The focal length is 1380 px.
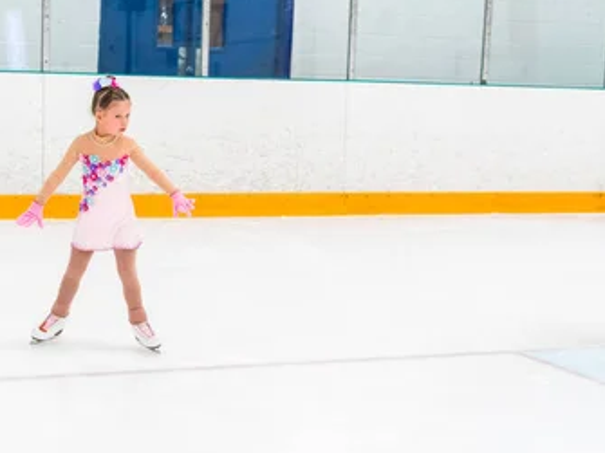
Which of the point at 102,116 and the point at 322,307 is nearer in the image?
the point at 102,116

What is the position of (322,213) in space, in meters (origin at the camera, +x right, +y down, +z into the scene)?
(0.13, -0.08, 9.33)

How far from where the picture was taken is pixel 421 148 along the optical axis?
960 cm

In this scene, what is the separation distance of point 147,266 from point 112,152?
7.35ft

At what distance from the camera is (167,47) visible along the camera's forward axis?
31.8 ft

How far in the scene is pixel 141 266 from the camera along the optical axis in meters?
6.55

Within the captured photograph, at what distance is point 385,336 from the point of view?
193 inches

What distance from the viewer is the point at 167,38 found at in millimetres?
9785

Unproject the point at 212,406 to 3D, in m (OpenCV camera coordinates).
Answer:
(-0.24, 0.49, 3.73)

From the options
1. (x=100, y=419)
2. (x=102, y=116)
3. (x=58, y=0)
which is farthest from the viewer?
(x=58, y=0)

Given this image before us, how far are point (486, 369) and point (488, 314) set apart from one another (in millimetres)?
1080

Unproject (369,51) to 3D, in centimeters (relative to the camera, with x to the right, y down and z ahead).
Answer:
(55, -145, 1156)

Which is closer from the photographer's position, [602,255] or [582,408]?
[582,408]

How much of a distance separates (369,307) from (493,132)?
15.0 ft

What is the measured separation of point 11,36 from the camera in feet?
32.7

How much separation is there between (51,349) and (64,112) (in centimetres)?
434

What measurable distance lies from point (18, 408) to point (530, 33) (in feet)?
29.6

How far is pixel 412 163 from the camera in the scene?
958cm

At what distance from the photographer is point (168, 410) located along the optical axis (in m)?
3.66

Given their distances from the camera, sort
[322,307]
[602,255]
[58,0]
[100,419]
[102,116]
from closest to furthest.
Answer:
[100,419] < [102,116] < [322,307] < [602,255] < [58,0]

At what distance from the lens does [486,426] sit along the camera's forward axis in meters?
3.61

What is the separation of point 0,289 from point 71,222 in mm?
2779
